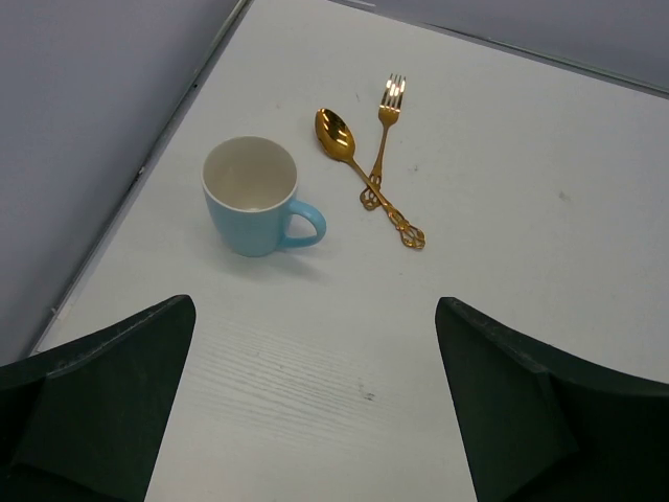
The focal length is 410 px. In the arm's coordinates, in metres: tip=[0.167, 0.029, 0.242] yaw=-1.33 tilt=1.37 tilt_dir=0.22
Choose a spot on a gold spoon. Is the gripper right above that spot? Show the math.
Gold spoon: at (336, 138)
Going straight down, the gripper lands at: (290, 402)
Gap right in the image ≈ 0.037 m
Gap up in the image ≈ 0.290 m
Image right, in the arm's axes = (cos(yaw), sin(yaw)) = (cos(-1.33), sin(-1.33)) = (0.238, -0.971)
Image up, in the arm's axes = (-sin(yaw), cos(yaw)) = (0.971, 0.238)
Move = gap right · image right + gap up · image up = 0.037 · (0.238, -0.971) + 0.290 · (0.971, 0.238) = (0.290, 0.033) m
Goal = tip + move = (0.167, 0.029) + (0.290, 0.033) = (0.457, 0.062) m
Distance to move = √(0.290² + 0.033²) = 0.292 m
Lined up (within 0.02 m)? 0.292 ≥ 0.02, so no
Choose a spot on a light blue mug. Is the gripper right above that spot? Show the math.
Light blue mug: at (249, 173)
Going straight down, the gripper lands at: (290, 402)
Gap right in the image ≈ -0.052 m
Gap up in the image ≈ 0.197 m
Image right, in the arm's axes = (cos(yaw), sin(yaw)) = (cos(-1.33), sin(-1.33)) = (0.238, -0.971)
Image up, in the arm's axes = (-sin(yaw), cos(yaw)) = (0.971, 0.238)
Move = gap right · image right + gap up · image up = -0.052 · (0.238, -0.971) + 0.197 · (0.971, 0.238) = (0.179, 0.097) m
Goal = tip + move = (0.167, 0.029) + (0.179, 0.097) = (0.346, 0.126) m
Distance to move = √(0.179² + 0.097²) = 0.204 m
Lined up (within 0.02 m)? 0.204 ≥ 0.02, so no
